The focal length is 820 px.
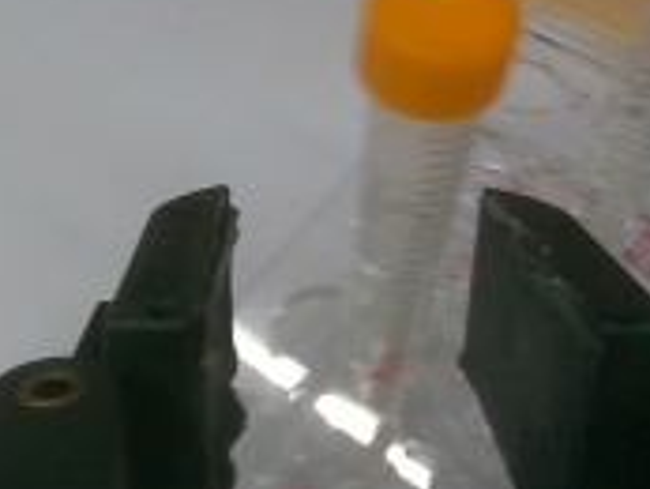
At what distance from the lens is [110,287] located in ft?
0.72

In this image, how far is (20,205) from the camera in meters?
0.23

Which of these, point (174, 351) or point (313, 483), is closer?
point (174, 351)

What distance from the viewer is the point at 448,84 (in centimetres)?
10.3

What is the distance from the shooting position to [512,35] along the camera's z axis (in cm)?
10.4

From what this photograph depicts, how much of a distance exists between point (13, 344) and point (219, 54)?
11.9cm

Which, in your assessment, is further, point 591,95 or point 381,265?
point 591,95

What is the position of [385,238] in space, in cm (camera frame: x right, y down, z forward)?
(1.0, -0.1, 13.5)

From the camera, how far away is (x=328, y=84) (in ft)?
0.87

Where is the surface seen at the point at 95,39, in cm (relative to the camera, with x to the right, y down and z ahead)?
(-7.9, -7.1, 27.6)

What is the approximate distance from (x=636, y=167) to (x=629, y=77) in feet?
0.06

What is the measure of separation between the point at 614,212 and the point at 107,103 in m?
0.17

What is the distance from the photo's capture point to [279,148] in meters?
0.25

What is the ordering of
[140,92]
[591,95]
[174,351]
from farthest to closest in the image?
[140,92] > [591,95] > [174,351]

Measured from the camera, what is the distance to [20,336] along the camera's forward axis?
0.691ft

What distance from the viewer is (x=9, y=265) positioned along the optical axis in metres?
0.22

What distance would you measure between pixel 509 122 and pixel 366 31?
0.07m

